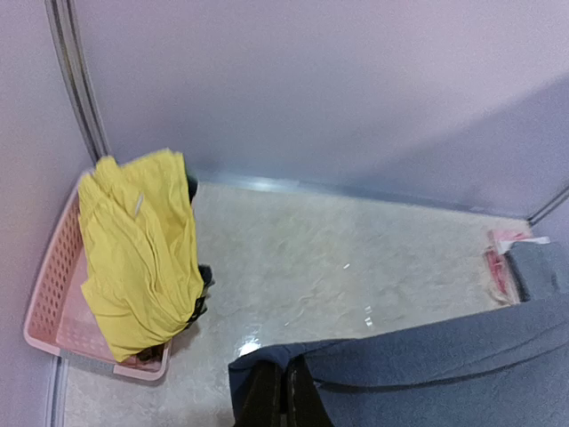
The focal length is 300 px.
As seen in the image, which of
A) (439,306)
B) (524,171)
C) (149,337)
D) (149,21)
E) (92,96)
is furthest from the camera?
(524,171)

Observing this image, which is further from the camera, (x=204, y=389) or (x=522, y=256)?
(x=522, y=256)

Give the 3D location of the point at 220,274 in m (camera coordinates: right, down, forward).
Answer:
(-0.101, 0.106, 0.476)

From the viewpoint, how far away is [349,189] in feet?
2.054

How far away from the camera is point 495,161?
1.816 feet

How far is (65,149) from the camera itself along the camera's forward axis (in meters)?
0.410

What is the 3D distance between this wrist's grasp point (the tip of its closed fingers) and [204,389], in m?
0.365

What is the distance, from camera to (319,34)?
0.357 m

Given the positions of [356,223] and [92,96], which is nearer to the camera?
[92,96]

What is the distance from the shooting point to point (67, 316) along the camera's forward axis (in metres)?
0.372

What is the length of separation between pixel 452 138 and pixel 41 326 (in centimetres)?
75.7

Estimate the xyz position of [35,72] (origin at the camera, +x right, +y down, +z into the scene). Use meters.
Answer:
(-0.333, -0.184, 0.284)

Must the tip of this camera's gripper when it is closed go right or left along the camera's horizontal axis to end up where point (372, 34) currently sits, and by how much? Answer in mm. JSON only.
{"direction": "right", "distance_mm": 123}

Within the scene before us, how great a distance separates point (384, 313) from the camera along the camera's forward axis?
1.603ft

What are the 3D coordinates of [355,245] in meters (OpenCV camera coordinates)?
(0.137, 0.069, 0.554)

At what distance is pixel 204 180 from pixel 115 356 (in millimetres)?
364

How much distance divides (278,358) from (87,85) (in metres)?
0.507

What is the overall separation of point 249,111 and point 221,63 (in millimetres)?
97

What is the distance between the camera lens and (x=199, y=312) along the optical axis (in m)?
0.336

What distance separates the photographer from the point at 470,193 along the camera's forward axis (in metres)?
0.650

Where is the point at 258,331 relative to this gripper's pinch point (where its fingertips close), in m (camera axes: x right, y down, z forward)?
(-0.037, 0.135, 0.345)

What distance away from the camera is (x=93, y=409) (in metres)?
0.314

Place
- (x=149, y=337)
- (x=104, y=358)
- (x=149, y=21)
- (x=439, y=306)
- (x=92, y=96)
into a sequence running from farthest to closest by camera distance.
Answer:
(x=439, y=306), (x=92, y=96), (x=104, y=358), (x=149, y=21), (x=149, y=337)

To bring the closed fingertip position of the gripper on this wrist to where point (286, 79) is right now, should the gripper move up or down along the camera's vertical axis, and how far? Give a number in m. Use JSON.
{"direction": "up", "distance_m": 0.244}

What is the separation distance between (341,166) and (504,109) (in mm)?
345

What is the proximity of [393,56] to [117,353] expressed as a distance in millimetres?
534

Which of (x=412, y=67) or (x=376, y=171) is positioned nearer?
(x=412, y=67)
